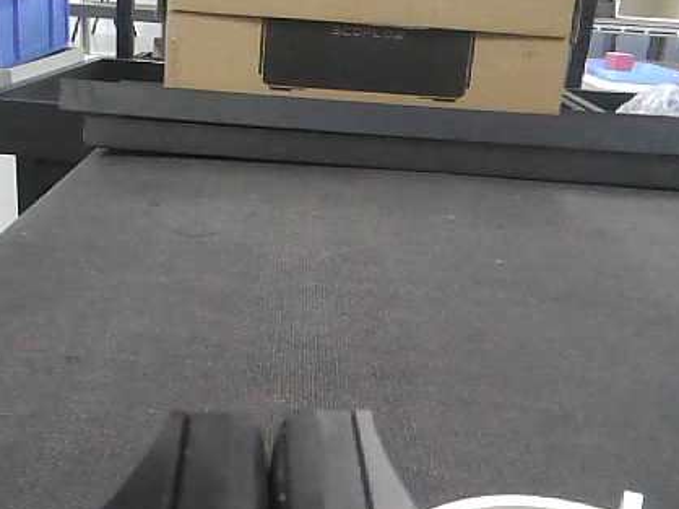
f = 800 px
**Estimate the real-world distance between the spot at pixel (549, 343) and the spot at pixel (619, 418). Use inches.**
~3.4 inches

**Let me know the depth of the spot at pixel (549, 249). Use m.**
About 0.718 metres from the camera.

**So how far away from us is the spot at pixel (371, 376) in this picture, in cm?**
Close to 47.6 centimetres.

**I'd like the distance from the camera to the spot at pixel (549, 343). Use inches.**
I'd estimate 21.3 inches.

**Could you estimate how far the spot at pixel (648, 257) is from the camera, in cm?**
That's 72.3 centimetres.

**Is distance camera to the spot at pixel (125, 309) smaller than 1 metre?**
yes

